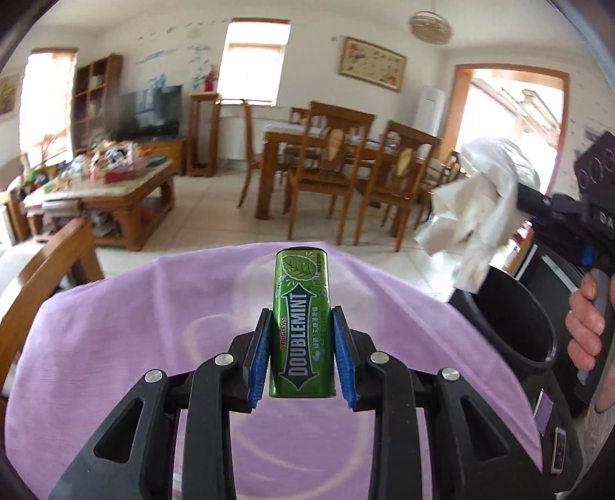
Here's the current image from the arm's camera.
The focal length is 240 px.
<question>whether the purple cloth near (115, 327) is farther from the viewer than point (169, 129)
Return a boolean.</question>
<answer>False</answer>
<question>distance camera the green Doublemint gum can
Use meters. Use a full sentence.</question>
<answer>Seen from the camera, the green Doublemint gum can lies at a depth of 0.11 m.</answer>
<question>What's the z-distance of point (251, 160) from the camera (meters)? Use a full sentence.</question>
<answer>In camera coordinates, point (251, 160) has a depth of 1.94 m.</answer>
